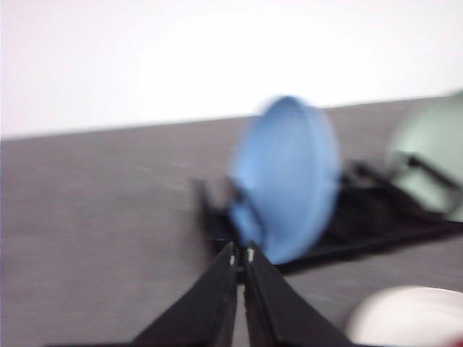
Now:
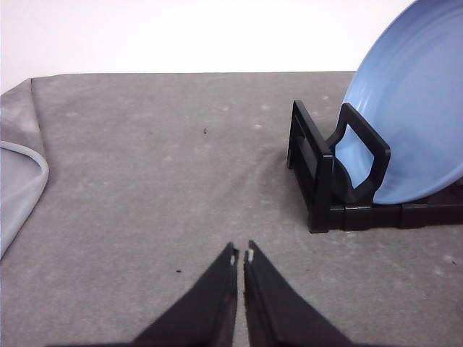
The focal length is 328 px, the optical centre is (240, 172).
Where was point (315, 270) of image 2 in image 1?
hidden
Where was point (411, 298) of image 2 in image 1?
hidden
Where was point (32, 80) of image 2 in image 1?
out of view
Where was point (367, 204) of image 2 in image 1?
hidden
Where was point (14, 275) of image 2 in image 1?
out of view
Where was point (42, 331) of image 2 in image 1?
out of view
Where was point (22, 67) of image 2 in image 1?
out of view
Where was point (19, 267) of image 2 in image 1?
out of view
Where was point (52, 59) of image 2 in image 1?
out of view
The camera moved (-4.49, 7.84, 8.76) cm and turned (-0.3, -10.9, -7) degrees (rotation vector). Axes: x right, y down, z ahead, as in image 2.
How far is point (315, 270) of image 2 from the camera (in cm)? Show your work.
Same point in image 1: hidden, so can't triangulate
Estimated depth: about 25.8 cm
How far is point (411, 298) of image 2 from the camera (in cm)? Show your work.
Same point in image 1: hidden, so can't triangulate
Estimated depth: about 23.7 cm
